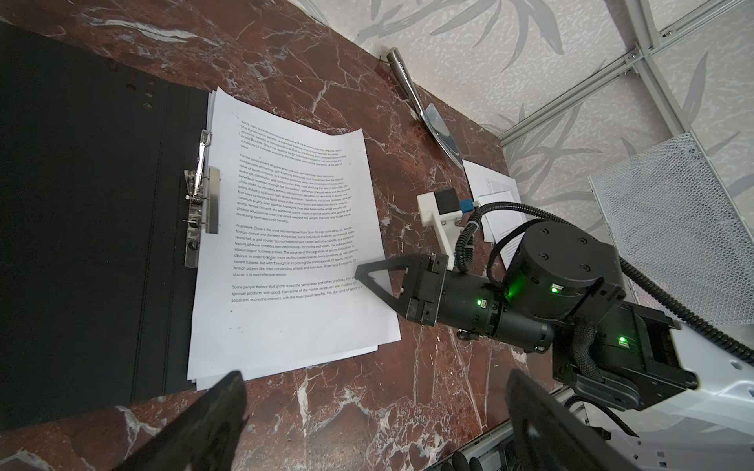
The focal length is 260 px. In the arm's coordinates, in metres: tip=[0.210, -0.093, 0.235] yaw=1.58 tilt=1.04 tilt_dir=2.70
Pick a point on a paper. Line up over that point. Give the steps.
Paper: pixel (284, 309)
Going straight down, the gripper lands at: (233, 373)
Error right in the image ≈ 0.041 m
Error up in the image ≈ 0.061 m
Image right, in the arm's axes = (cos(yaw), sin(yaw)) = (cos(1.58), sin(1.58)) = (-0.009, 1.000)
Image up, in the arm's axes = (-sin(yaw), cos(yaw)) = (-1.000, -0.009)
Move = error right * image right + error up * image up = 0.041 * (-0.009, 1.000) + 0.061 * (-1.000, -0.009) = (-0.061, 0.040) m
Target = tip + move = (0.210, -0.093) + (-0.061, 0.040) = (0.149, -0.053) m
Distance to move = sqrt((-0.061)^2 + 0.040^2) = 0.073 m
Lined up before the move (within 0.02 m)? 0.073 >= 0.02, so no
